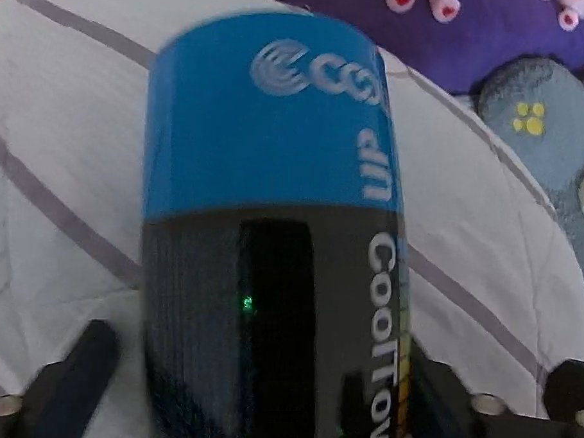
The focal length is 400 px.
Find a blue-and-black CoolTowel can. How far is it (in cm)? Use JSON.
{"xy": [275, 296], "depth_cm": 7.1}
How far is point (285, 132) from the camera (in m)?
0.076
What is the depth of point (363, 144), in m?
0.080
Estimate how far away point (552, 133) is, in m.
0.413
